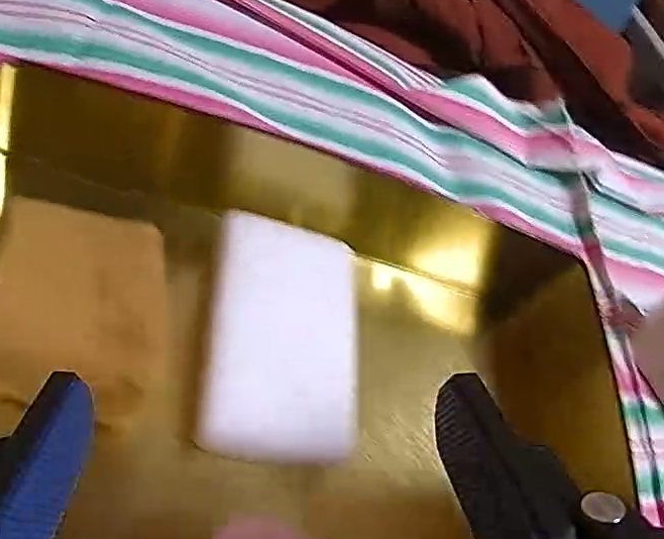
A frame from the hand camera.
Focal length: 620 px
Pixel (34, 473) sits 84 mm from the camera.
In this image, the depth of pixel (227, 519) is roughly 198 mm.
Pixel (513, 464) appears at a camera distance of 90 mm.
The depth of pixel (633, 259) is 422 mm.
